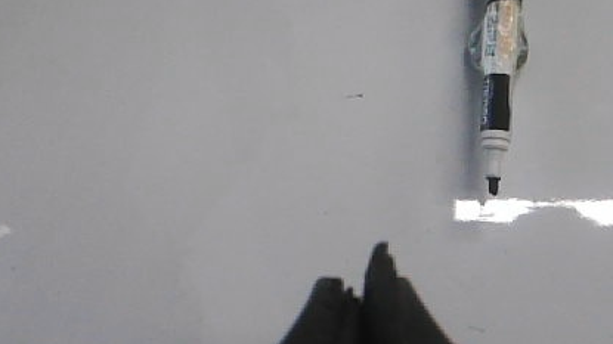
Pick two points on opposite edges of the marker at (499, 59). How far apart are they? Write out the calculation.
True span ≈ 2.6 cm
Edge pixels: (473, 59), (524, 60)
Apparent span = √((524 - 473)² + (60 - 59)²) = 51 px
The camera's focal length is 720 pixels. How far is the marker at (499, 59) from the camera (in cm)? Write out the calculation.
Distance from the camera = focal length · true span / apparent span = 720 · 2.6 / 51 = 36.7 cm
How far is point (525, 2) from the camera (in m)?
0.387
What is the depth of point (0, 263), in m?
0.376
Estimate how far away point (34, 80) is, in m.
0.392
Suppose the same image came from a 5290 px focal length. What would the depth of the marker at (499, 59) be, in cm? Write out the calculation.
Distance from the camera = focal length · true span / apparent span = 5290 · 2.6 / 51 = 269.7 cm
